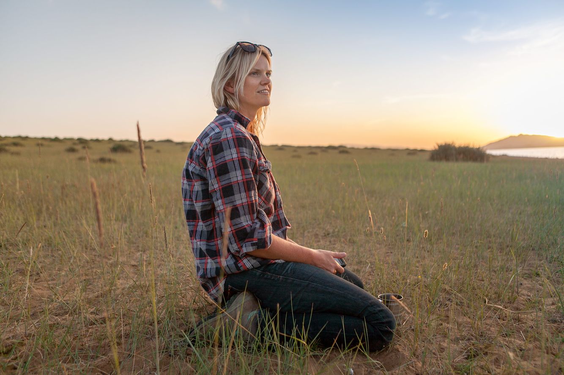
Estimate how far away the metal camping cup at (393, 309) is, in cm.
242.2
